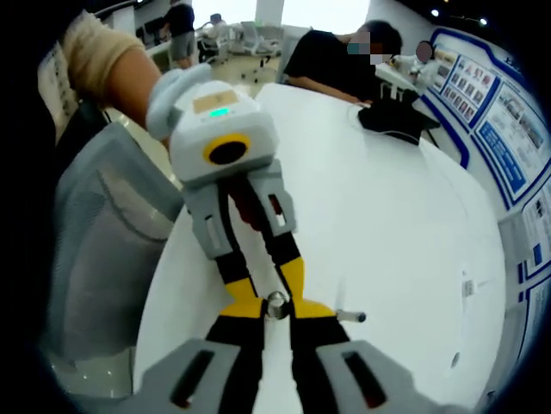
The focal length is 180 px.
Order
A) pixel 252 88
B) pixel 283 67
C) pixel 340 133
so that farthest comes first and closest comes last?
pixel 252 88 > pixel 283 67 > pixel 340 133

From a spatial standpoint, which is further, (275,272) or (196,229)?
(275,272)

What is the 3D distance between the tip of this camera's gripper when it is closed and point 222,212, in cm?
8.2

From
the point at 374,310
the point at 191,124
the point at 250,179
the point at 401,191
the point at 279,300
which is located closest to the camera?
the point at 191,124

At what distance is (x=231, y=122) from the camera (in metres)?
0.088

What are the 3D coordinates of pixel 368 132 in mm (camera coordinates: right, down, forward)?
(235, -209, 397)

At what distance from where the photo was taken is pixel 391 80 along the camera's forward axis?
1126 mm

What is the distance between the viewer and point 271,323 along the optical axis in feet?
0.604

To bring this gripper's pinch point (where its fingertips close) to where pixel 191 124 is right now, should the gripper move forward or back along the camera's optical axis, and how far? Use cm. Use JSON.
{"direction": "back", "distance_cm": 4.1}

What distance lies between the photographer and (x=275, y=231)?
14.3 centimetres

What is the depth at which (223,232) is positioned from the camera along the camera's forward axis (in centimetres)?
13.6

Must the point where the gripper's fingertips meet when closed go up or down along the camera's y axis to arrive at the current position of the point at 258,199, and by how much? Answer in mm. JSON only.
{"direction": "up", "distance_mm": 72}

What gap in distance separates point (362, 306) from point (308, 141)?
30.8cm

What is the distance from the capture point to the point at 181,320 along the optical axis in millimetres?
170

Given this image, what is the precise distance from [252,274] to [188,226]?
0.363ft

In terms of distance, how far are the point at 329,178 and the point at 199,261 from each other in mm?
239

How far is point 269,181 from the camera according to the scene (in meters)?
0.145

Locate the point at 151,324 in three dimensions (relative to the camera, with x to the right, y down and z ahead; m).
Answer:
(-0.166, 0.145, 0.158)

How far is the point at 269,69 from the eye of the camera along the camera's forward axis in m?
2.290

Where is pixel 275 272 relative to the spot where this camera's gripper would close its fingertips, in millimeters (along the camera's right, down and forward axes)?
(-7, 12, 89)

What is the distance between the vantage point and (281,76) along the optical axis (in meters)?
0.812

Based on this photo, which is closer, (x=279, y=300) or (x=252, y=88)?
(x=279, y=300)

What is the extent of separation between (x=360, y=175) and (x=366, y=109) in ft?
0.728

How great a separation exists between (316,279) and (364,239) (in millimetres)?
99

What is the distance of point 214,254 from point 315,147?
28.2 centimetres

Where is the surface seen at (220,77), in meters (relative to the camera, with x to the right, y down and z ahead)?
(-0.871, -2.043, 2.072)

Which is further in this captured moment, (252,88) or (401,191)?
(252,88)
